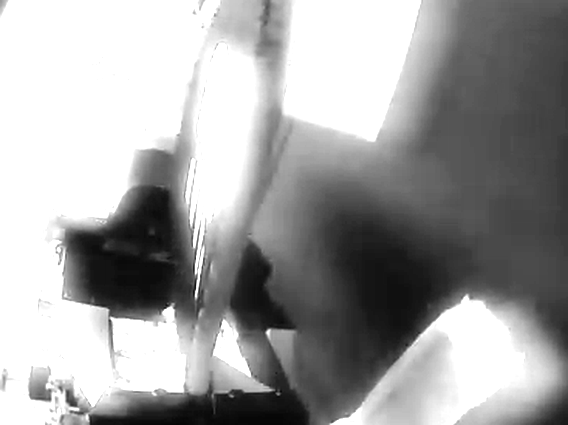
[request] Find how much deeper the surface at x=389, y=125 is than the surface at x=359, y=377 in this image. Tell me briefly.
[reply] I'd say 2.4 inches.
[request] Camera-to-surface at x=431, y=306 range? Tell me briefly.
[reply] It's about 12.4 inches away.
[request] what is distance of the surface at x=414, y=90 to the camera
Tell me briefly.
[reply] The camera is 15.2 inches from the surface at x=414, y=90.
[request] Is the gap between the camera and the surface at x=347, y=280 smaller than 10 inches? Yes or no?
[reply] no
